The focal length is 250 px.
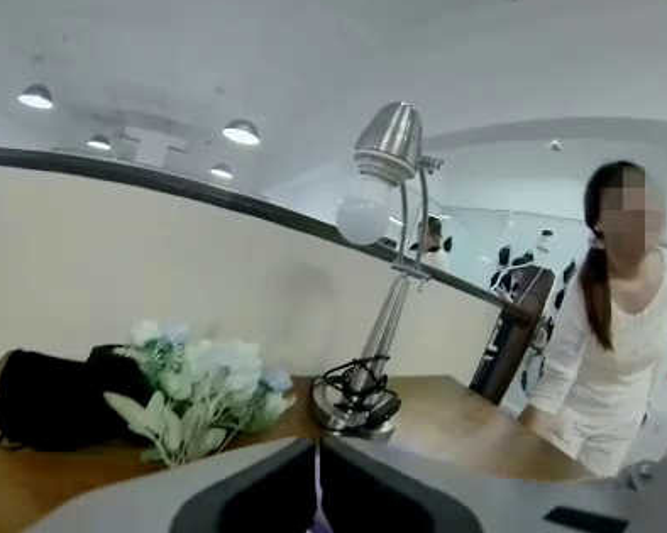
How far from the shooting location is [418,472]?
0.061 m

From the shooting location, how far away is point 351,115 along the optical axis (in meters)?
3.108

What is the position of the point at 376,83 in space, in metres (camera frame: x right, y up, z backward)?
(0.531, 2.191, -2.818)

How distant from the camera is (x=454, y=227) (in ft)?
12.908

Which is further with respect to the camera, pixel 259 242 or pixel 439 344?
pixel 439 344

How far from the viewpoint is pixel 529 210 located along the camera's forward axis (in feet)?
9.773

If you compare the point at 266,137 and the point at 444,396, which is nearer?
the point at 444,396

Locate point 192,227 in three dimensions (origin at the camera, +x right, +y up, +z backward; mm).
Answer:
(-190, 58, -320)

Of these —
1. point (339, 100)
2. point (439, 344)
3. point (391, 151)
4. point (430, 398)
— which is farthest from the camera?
point (339, 100)

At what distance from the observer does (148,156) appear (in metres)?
4.043

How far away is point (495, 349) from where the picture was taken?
1.065m

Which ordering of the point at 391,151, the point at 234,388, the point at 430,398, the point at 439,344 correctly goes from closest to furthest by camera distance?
the point at 391,151
the point at 234,388
the point at 430,398
the point at 439,344

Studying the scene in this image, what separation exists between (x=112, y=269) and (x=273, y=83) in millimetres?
4051

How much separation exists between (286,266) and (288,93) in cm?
414.5

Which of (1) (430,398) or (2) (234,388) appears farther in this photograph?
(1) (430,398)

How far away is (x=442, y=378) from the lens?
26.15 inches

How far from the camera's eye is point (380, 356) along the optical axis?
1.137 feet

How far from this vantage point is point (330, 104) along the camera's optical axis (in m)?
3.556

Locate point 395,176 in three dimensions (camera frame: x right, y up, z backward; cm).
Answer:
(5.3, 7.7, -21.7)

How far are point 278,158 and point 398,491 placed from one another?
5.128 m

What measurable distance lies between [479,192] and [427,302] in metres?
3.793

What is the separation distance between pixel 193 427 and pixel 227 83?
4321 millimetres

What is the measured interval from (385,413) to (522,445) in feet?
1.221
